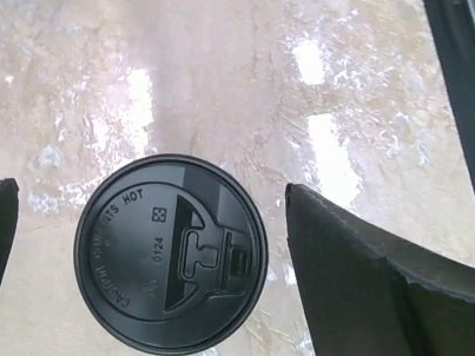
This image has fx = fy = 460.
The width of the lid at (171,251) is 8.6 centimeters.
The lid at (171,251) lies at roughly 20.3 centimeters from the camera.
